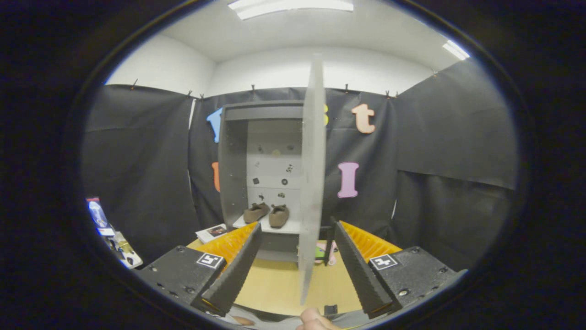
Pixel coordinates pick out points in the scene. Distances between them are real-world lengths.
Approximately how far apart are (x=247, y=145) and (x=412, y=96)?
3.959 ft

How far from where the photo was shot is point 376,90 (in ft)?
3.207

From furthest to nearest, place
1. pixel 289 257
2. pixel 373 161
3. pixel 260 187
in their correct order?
1. pixel 373 161
2. pixel 260 187
3. pixel 289 257

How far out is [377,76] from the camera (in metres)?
0.979

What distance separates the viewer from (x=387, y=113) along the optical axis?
38.43 inches

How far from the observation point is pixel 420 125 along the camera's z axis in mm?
694

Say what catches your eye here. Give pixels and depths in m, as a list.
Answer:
- square black-and-white marker (210, 260): 0.062 m
- shoe cabinet (233, 155): 0.701 m

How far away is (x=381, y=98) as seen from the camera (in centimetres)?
96.3

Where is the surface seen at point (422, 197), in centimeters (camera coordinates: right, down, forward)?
(82.9, 20.4, 72.7)

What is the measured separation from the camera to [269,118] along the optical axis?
0.569m

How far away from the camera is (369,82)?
985mm

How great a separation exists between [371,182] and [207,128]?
1.468m

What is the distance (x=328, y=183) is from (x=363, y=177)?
0.279 meters

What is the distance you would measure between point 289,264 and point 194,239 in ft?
3.370

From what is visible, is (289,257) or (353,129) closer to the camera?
(289,257)

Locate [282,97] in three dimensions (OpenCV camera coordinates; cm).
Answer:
(-11.4, -64.4, 101.5)

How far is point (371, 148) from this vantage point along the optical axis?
3.347 ft

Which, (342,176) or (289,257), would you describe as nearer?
(289,257)
